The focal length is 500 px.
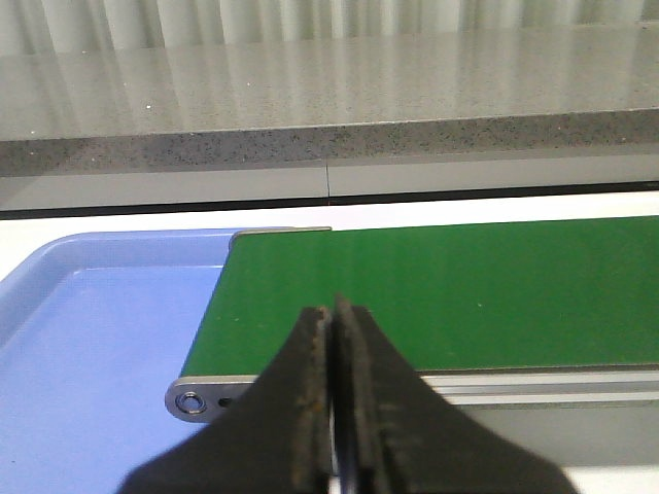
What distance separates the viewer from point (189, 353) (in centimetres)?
28.0

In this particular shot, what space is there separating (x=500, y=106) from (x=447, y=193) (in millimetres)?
111

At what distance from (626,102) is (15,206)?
0.696 metres

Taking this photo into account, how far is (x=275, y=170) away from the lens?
0.574 metres

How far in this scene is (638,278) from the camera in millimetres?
308

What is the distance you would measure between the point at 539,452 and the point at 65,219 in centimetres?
53.5

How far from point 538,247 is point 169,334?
0.280m

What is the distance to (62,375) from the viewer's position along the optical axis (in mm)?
363

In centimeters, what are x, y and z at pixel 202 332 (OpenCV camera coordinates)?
(-7.4, 6.3, 29.4)

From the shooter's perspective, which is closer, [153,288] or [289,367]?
[289,367]

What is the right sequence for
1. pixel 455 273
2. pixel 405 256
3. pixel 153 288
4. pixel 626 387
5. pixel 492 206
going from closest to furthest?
pixel 626 387
pixel 455 273
pixel 405 256
pixel 153 288
pixel 492 206

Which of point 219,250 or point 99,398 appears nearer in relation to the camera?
point 99,398

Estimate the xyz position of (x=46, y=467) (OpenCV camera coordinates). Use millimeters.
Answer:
(-166, 143, 298)

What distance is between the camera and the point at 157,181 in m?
0.584

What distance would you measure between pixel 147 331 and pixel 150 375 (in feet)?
0.166

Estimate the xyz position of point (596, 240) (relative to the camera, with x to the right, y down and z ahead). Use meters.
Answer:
(0.183, 0.011, 0.349)

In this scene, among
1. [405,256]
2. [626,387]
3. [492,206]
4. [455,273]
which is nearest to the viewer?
[626,387]

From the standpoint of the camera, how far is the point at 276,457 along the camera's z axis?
0.206ft

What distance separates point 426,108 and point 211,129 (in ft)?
0.786

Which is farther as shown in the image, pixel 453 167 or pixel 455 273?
pixel 453 167

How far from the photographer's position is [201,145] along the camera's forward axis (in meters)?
0.554

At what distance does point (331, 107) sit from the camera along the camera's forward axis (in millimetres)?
596

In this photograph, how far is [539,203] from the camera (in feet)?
1.758
